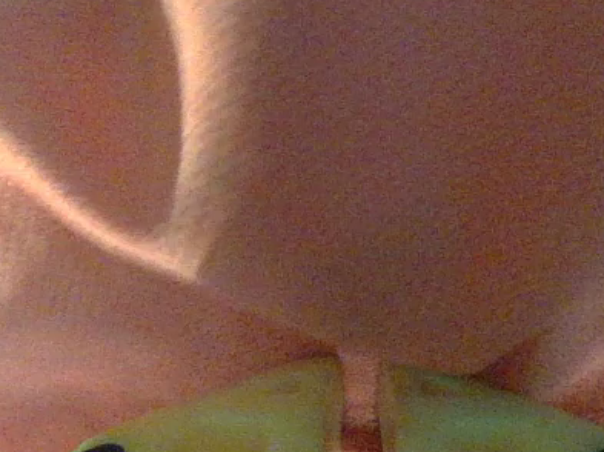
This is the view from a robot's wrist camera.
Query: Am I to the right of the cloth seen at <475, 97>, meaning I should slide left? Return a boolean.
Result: false
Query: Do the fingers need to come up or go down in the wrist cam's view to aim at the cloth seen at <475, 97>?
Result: Per the wrist feed, pointing the jaws at the cloth seen at <475, 97> needs a move up.
